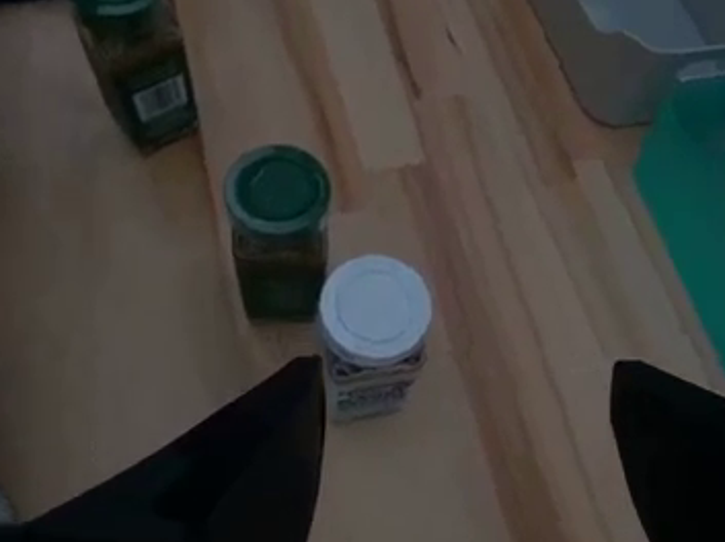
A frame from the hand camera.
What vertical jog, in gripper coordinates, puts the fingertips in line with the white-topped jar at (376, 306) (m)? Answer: down: 0.051m
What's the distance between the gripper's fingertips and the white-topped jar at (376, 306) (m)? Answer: ~0.159m
